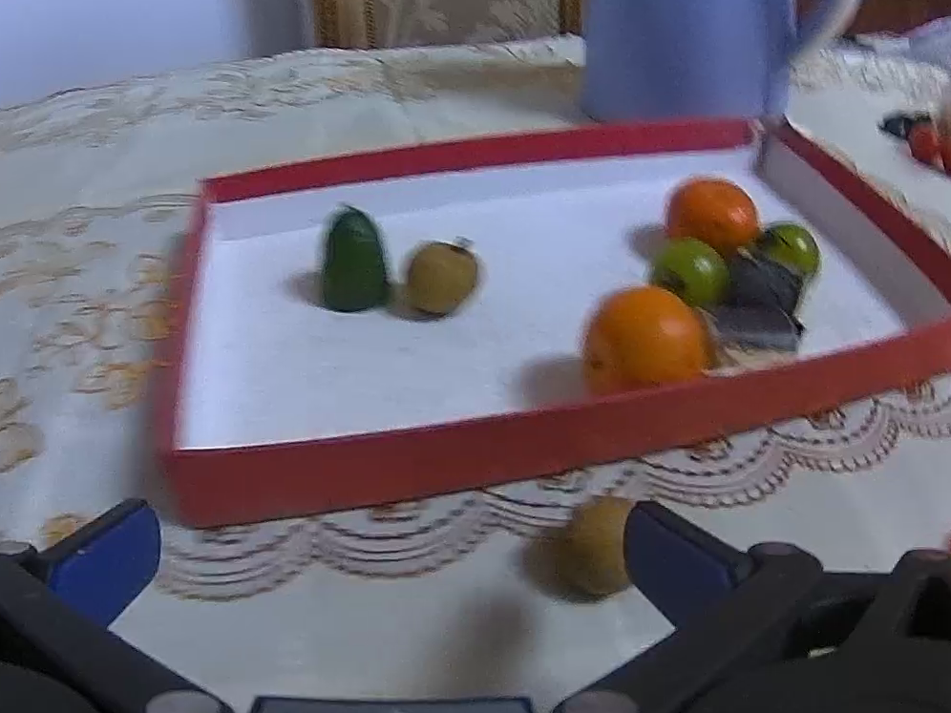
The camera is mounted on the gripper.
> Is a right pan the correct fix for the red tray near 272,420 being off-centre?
No.
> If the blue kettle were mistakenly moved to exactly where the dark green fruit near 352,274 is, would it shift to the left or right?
Left.
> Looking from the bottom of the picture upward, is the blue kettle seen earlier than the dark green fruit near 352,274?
No.
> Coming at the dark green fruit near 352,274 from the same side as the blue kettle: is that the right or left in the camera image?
Right.
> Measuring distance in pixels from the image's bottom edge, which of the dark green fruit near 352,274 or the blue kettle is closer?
The dark green fruit.
